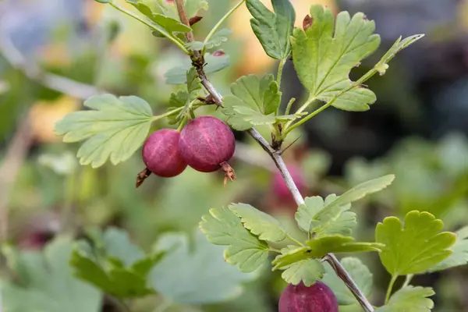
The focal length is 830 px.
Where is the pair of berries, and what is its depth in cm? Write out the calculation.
Pixel: (190, 148)
Opposite edges: (143, 156), (235, 141)
Span in the image = sqrt((235 - 143)**2 + (156 - 141)**2) = 93 px
Real span ~ 2.4 cm
Distance = focal length * real span / span in the image = 830 * 2.4 / 93 = 21.4 cm
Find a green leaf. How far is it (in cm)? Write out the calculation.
Pixel: (334, 56)
Opposite edges: (327, 8), (340, 108)
Span in the image = sqrt((340 - 327)**2 + (108 - 8)**2) = 101 px
Real span ~ 2.7 cm
Distance = focal length * real span / span in the image = 830 * 2.7 / 101 = 22.2 cm
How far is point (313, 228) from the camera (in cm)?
20.1
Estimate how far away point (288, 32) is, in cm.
22.0
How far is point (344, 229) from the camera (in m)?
0.20
